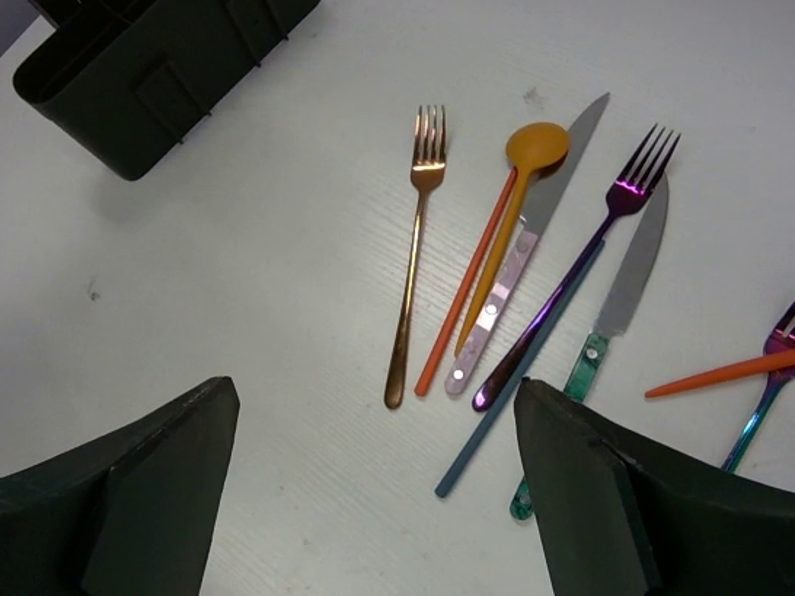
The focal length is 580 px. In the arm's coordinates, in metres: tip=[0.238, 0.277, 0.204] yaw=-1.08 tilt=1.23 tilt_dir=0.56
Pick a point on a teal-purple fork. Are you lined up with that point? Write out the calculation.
Teal-purple fork: pixel (788, 335)
Going straight down, the gripper lands at: (450, 468)
Gap right in the picture ≈ 0.191 m
Gap up in the picture ≈ 0.065 m
Picture right, in the arm's axes = (cos(yaw), sin(yaw)) = (cos(-1.08), sin(-1.08)) = (0.471, -0.882)
Picture up, in the arm's axes = (-sin(yaw), cos(yaw)) = (0.882, 0.471)
Move = gap right × picture right + gap up × picture up = 0.191 × (0.471, -0.882) + 0.065 × (0.882, 0.471) = (0.147, -0.138) m
Goal = tip + move = (0.238, 0.277) + (0.147, -0.138) = (0.385, 0.139) m
Distance to move = √(0.147² + (-0.138)²) = 0.202 m
Lined up (within 0.02 m)? 0.202 ≥ 0.02, so no
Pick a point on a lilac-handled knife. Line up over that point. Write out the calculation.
Lilac-handled knife: pixel (530, 248)
Going straight down, the gripper lands at: (450, 468)
Gap right in the picture ≈ 0.057 m
Gap up in the picture ≈ 0.133 m
Picture right, in the arm's axes = (cos(yaw), sin(yaw)) = (cos(-1.08), sin(-1.08)) = (0.471, -0.882)
Picture up, in the arm's axes = (-sin(yaw), cos(yaw)) = (0.882, 0.471)
Move = gap right × picture right + gap up × picture up = 0.057 × (0.471, -0.882) + 0.133 × (0.882, 0.471) = (0.144, 0.012) m
Goal = tip + move = (0.238, 0.277) + (0.144, 0.012) = (0.382, 0.289) m
Distance to move = √(0.144² + 0.012²) = 0.144 m
Lined up already (within 0.02 m)? 0.144 ≥ 0.02, so no
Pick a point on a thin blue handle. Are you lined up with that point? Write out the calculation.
Thin blue handle: pixel (469, 455)
Going straight down, the gripper lands at: (450, 468)
Gap right in the picture ≈ 0.011 m
Gap up in the picture ≈ 0.006 m
Picture right, in the arm's axes = (cos(yaw), sin(yaw)) = (cos(-1.08), sin(-1.08)) = (0.471, -0.882)
Picture up, in the arm's axes = (-sin(yaw), cos(yaw)) = (0.882, 0.471)
Move = gap right × picture right + gap up × picture up = 0.011 × (0.471, -0.882) + 0.006 × (0.882, 0.471) = (0.010, -0.007) m
Goal = tip + move = (0.238, 0.277) + (0.010, -0.007) = (0.248, 0.270) m
Distance to move = √(0.010² + (-0.007)²) = 0.012 m
Lined up (within 0.02 m)? 0.012 < 0.02, so yes
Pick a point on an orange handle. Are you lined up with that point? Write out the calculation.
Orange handle: pixel (741, 370)
Going straight down, the gripper lands at: (450, 468)
Gap right in the picture ≈ 0.162 m
Gap up in the picture ≈ 0.047 m
Picture right, in the arm's axes = (cos(yaw), sin(yaw)) = (cos(-1.08), sin(-1.08)) = (0.471, -0.882)
Picture up, in the arm's axes = (-sin(yaw), cos(yaw)) = (0.882, 0.471)
Move = gap right × picture right + gap up × picture up = 0.162 × (0.471, -0.882) + 0.047 × (0.882, 0.471) = (0.118, -0.121) m
Goal = tip + move = (0.238, 0.277) + (0.118, -0.121) = (0.356, 0.156) m
Distance to move = √(0.118² + (-0.121)²) = 0.169 m
Lined up (within 0.02 m)? 0.169 ≥ 0.02, so no
